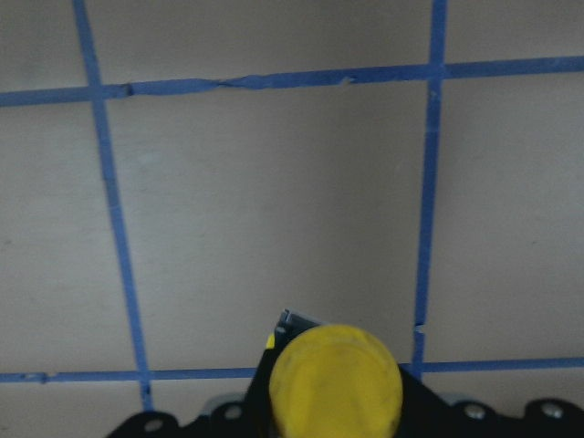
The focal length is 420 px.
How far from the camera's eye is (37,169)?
0.322 metres

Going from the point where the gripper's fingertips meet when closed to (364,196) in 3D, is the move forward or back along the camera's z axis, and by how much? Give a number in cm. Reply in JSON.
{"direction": "forward", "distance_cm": 15.9}

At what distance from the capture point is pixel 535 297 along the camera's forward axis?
34.0 centimetres

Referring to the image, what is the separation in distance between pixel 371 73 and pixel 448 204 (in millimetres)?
112

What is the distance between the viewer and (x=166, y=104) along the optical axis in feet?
0.996

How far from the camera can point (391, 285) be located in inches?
13.42

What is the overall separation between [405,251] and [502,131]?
110 millimetres

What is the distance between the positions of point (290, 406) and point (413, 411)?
3.2 centimetres

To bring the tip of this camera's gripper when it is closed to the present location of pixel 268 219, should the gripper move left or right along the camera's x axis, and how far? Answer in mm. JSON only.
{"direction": "left", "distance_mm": 31}

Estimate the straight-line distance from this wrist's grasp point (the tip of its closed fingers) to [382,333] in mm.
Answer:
208

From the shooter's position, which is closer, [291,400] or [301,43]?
[291,400]

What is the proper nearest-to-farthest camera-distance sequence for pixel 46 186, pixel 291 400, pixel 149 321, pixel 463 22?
pixel 291 400
pixel 463 22
pixel 46 186
pixel 149 321

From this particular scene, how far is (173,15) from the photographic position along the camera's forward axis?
285 mm

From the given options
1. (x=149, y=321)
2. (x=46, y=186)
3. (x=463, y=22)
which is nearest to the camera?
(x=463, y=22)

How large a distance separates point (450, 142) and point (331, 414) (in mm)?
244

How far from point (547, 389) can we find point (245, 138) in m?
0.334

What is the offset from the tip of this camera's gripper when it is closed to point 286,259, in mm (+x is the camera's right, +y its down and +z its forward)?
(-18, -25, 177)

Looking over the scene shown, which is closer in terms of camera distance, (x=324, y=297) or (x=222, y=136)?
(x=222, y=136)

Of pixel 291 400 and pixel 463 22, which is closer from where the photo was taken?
pixel 291 400

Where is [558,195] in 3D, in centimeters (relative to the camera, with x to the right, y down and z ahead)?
(19.6, -1.7, 31.3)

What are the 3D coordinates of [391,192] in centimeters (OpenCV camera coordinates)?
(7.3, -2.0, 31.7)

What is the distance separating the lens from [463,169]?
310 mm

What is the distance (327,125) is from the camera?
304 mm

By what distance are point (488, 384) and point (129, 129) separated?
0.361 m

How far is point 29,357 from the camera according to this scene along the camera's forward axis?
1.232ft

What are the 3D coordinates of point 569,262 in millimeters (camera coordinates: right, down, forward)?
(215, 34, 329)

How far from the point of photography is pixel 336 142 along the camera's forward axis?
1.008 feet
